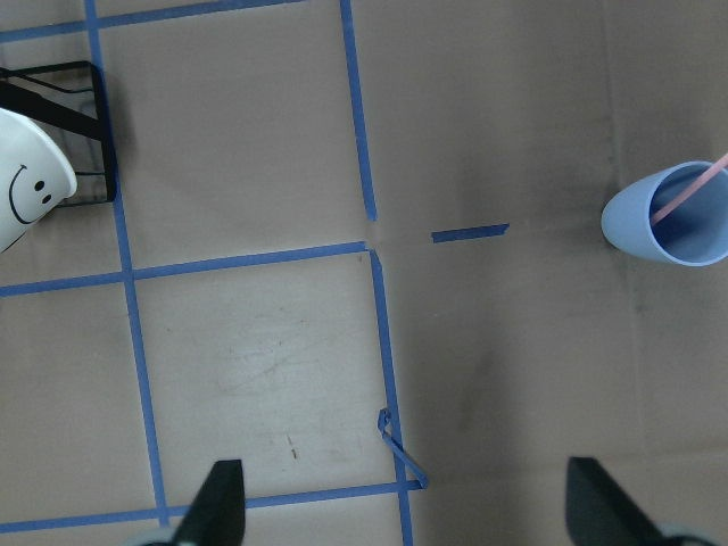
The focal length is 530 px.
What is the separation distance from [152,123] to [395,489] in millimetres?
425

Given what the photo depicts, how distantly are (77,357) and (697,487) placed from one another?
0.62 meters

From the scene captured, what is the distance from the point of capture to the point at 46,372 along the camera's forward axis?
517mm

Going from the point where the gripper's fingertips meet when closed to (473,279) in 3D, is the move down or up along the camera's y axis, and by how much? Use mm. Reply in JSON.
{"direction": "up", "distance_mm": 52}

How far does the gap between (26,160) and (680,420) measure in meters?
0.61

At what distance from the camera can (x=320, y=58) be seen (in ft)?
1.62

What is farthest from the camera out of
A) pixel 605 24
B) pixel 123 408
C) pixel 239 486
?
pixel 123 408

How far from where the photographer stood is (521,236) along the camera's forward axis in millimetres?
500

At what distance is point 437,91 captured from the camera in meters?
0.49

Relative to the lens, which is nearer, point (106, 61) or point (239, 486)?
point (239, 486)

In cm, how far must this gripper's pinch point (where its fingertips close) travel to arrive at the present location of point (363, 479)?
38.7

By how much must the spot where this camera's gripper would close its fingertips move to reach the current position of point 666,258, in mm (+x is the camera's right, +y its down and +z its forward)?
(211, -69, 234)

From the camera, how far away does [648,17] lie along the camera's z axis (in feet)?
1.59

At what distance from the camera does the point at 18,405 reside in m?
0.52

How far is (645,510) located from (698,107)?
0.39 meters

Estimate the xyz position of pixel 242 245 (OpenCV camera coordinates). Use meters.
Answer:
(-0.121, -0.026, 0.506)

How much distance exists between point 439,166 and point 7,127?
13.66 inches

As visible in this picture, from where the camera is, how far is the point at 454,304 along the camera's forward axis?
0.51m

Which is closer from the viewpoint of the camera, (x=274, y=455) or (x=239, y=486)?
(x=239, y=486)

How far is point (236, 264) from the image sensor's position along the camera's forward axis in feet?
1.66

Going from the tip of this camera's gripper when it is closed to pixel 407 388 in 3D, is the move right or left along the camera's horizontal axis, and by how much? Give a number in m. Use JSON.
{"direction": "right", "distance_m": 0.026}

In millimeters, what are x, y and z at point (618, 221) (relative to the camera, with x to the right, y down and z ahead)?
(209, -43, 441)

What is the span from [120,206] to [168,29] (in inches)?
6.84

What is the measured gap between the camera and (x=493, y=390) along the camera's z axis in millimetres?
510

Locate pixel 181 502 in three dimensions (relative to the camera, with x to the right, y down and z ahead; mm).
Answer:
(-187, 229, 523)

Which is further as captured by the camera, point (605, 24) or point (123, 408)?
point (123, 408)

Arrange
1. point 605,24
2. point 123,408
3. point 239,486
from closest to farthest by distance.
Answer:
point 239,486
point 605,24
point 123,408
